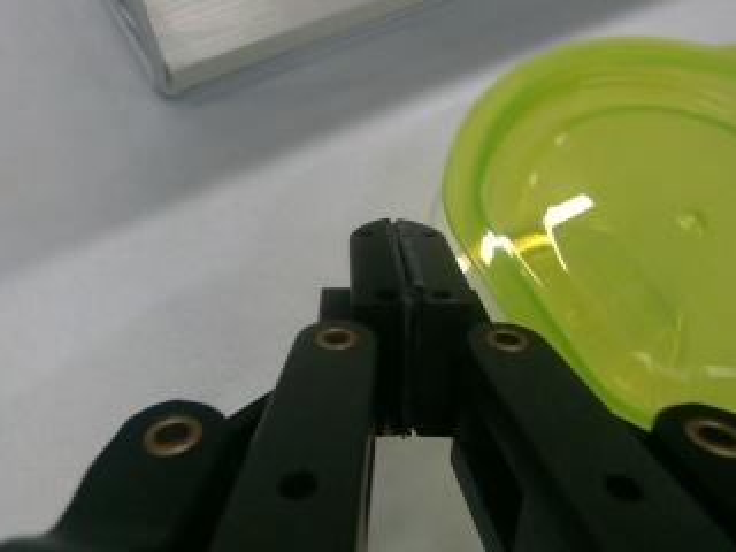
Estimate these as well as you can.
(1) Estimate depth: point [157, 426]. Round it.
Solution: 0.06m
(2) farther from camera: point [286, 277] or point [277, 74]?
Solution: point [277, 74]
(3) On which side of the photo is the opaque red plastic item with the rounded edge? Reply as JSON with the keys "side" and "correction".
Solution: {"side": "right", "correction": "The plastic item with the rounded edge is translucent yellow-green, not opaque red."}
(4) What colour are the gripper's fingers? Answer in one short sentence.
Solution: The gripper's fingers are black.
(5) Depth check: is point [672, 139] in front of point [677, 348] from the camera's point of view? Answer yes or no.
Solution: no
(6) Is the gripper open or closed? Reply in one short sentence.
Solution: The gripper is closed.
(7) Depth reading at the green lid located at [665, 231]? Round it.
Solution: 0.17m
